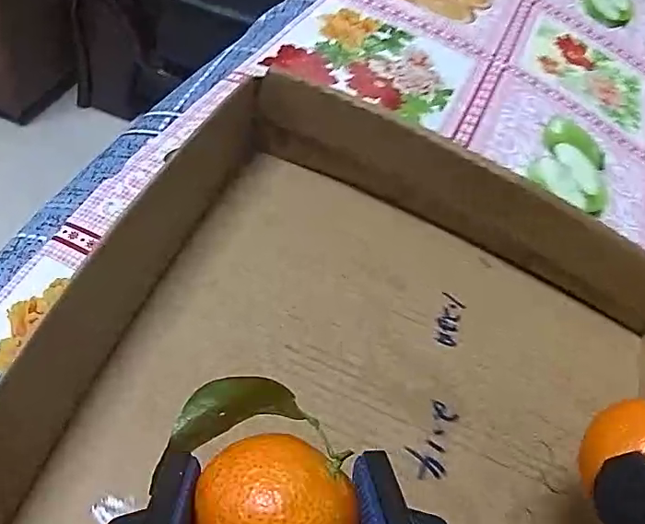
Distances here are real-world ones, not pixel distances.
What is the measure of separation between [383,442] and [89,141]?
1.326 m

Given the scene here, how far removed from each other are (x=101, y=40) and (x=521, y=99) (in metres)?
1.168

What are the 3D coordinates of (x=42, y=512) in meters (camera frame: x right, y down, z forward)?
(-0.077, 0.068, 0.132)

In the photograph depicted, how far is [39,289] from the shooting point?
0.181 metres

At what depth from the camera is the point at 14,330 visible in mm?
169

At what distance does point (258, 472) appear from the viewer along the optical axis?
10.0 cm

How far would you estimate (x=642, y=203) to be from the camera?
0.288 metres

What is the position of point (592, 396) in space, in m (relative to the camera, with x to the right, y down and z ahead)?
(0.107, 0.050, 0.200)

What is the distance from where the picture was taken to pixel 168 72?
119.5cm

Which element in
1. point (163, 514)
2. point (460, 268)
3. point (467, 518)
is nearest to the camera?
point (163, 514)

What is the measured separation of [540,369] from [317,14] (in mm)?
239

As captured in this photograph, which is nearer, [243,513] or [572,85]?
[243,513]

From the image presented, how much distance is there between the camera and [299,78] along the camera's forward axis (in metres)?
0.208

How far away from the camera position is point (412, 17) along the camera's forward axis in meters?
0.336

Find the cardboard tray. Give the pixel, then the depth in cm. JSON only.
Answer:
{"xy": [488, 234], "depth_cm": 22.4}

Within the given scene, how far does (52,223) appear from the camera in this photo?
20.1 cm

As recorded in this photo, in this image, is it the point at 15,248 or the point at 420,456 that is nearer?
the point at 420,456

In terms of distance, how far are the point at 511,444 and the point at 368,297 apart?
0.236 ft

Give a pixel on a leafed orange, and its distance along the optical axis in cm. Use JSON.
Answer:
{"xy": [276, 512], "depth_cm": 9.6}
